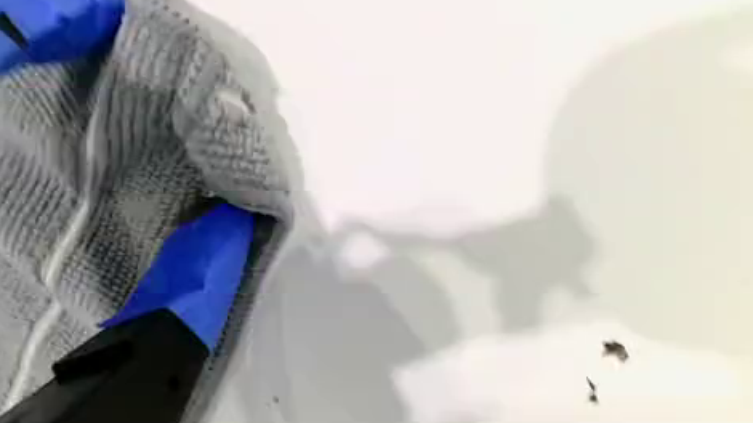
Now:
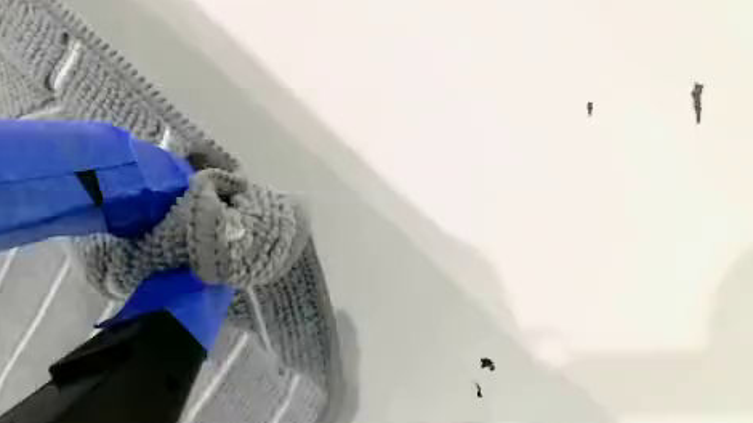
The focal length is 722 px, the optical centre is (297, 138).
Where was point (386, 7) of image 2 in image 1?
out of view
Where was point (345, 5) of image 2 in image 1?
out of view
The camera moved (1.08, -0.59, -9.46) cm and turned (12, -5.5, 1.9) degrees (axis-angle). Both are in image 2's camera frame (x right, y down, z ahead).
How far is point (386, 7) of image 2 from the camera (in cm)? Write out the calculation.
In image 1: out of view, so can't triangulate
Estimated depth ~ 17.2 cm
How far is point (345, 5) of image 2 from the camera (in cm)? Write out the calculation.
In image 1: out of view, so can't triangulate
Estimated depth ~ 17.7 cm
